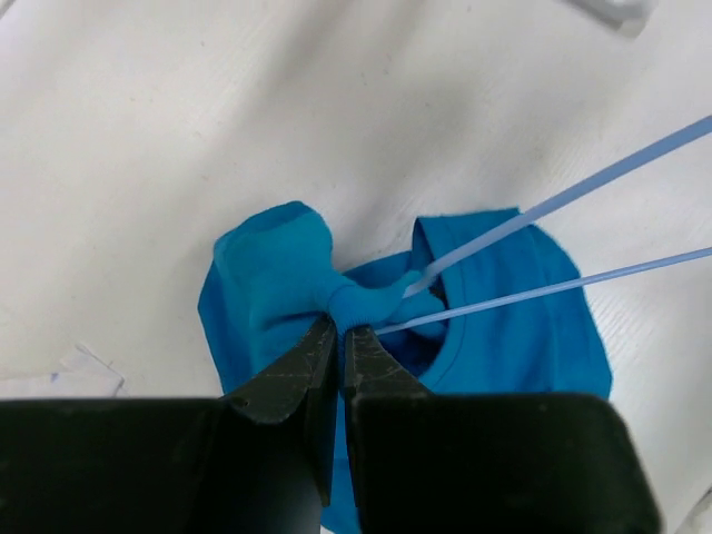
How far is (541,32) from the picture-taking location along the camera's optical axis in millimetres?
348

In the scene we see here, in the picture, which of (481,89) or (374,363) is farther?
(481,89)

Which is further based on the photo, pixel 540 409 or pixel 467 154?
pixel 467 154

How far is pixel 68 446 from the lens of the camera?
0.032 m

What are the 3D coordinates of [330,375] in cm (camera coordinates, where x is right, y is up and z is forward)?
(-0.7, -2.7, 11.4)

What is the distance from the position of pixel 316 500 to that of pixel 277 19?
38.4 centimetres

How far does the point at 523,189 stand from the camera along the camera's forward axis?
0.342 meters

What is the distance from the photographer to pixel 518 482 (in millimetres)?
30

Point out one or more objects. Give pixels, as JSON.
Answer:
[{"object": "t-shirt", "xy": [279, 278]}]

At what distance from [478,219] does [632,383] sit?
0.174m

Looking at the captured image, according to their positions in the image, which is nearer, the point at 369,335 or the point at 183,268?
the point at 369,335

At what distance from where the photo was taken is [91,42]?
1.217 feet

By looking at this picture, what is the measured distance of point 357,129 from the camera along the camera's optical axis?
353mm

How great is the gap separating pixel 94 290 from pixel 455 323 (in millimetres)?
294

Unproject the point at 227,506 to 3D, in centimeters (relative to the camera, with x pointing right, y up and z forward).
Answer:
(-1.3, -2.2, 4.1)

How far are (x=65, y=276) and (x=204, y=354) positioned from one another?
0.137 meters

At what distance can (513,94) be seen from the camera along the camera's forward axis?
1.137ft

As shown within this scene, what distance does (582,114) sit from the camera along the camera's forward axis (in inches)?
13.48
